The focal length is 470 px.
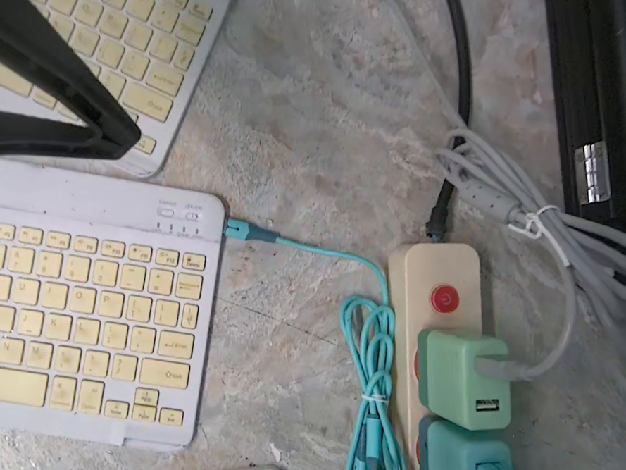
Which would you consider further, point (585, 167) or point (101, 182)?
point (585, 167)

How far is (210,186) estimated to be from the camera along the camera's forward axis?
0.30 m

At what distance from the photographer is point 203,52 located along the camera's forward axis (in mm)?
301

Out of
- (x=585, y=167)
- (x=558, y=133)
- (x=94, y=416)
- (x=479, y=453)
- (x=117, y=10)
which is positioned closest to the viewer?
(x=479, y=453)

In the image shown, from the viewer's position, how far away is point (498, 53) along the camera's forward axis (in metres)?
0.35

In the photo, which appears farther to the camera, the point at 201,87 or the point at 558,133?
the point at 558,133

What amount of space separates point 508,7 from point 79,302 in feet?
1.12

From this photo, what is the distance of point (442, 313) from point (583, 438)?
137mm

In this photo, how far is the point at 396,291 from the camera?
0.31 m

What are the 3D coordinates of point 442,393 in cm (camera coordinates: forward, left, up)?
(25.8, -6.4, -7.6)

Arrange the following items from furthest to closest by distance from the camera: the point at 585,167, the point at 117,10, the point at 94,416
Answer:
the point at 585,167 > the point at 117,10 > the point at 94,416

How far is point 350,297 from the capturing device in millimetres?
314

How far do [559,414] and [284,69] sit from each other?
27.8 cm

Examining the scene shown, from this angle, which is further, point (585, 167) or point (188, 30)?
point (585, 167)

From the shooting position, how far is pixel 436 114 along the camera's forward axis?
1.102 feet

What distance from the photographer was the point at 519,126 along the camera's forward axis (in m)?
0.35

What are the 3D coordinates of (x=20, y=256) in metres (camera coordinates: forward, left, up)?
(0.266, 0.179, -0.012)

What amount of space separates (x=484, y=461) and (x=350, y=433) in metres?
0.09

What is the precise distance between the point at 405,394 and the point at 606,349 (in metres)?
0.15

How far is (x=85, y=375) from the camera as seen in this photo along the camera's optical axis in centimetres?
26.9

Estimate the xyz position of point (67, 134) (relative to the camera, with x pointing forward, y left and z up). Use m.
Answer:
(0.137, 0.076, 0.029)

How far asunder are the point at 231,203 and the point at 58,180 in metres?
0.11

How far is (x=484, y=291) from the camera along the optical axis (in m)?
0.33
